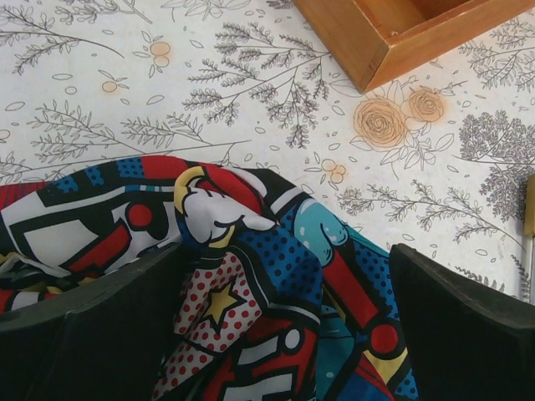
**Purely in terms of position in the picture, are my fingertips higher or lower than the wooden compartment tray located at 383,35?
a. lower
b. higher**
a

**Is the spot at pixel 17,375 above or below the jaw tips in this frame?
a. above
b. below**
b

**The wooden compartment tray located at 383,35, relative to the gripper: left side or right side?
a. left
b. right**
b

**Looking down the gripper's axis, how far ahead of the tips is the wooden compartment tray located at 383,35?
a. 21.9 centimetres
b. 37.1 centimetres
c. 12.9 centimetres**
c

